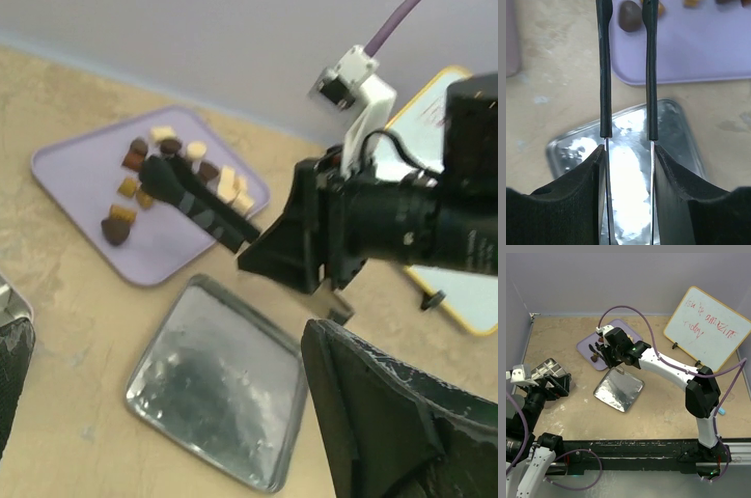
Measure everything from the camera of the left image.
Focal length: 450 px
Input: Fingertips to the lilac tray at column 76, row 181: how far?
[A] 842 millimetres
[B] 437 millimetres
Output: B
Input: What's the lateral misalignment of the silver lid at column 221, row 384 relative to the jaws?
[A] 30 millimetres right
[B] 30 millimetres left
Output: A
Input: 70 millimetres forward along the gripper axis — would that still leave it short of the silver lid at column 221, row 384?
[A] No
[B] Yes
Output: B
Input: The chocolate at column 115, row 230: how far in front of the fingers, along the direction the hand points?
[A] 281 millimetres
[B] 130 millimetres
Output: A
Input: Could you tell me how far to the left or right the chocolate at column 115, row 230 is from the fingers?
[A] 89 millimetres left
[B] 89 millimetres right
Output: A
